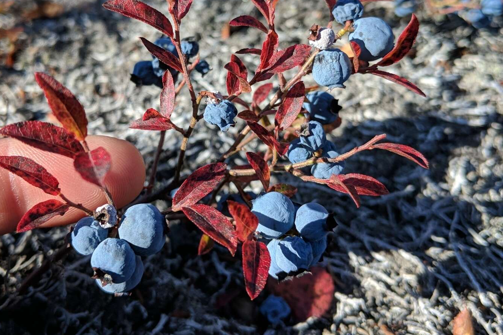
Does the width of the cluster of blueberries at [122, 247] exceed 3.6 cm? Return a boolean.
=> false
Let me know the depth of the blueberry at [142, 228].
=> 10.9 cm.
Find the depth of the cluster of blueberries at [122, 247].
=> 10.7 cm from the camera.
